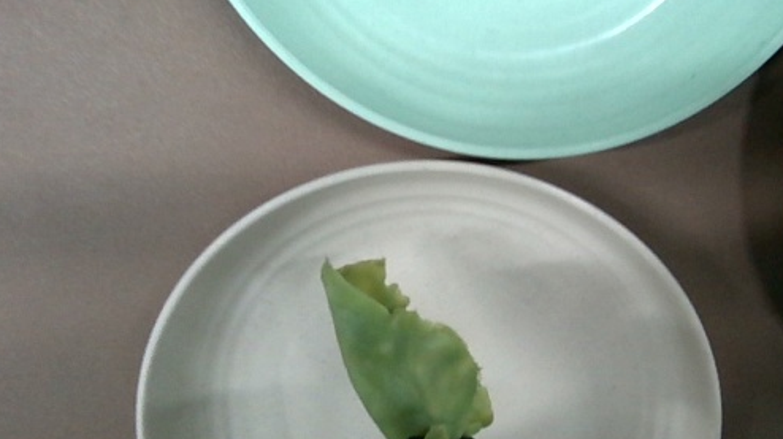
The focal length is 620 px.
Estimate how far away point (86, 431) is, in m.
0.23
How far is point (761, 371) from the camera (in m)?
0.23
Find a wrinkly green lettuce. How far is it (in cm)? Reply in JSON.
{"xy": [416, 373], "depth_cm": 14.0}
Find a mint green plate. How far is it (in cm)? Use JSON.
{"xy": [485, 15], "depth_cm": 18.7}
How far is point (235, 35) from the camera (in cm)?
19.4
